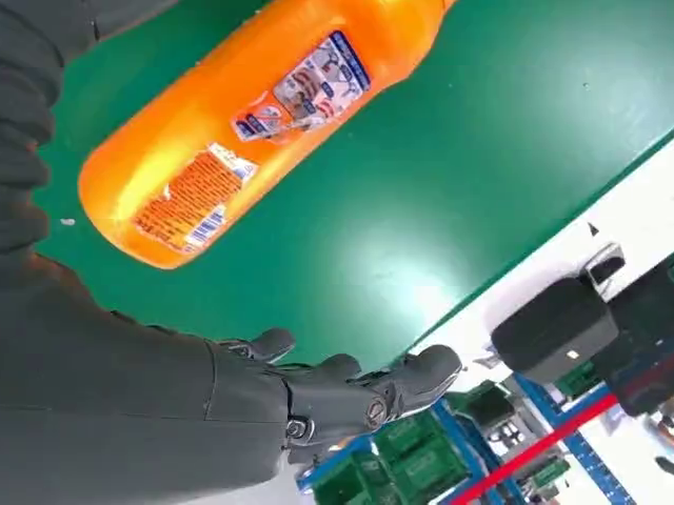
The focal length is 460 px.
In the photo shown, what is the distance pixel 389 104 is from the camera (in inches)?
14.21

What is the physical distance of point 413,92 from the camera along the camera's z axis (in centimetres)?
36.2

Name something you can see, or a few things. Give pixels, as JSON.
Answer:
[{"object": "bottle", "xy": [245, 117]}]

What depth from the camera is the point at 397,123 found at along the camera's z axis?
14.92 inches

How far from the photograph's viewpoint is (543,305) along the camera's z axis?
0.854m

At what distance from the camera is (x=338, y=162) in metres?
0.381

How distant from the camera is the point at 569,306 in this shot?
2.758 feet
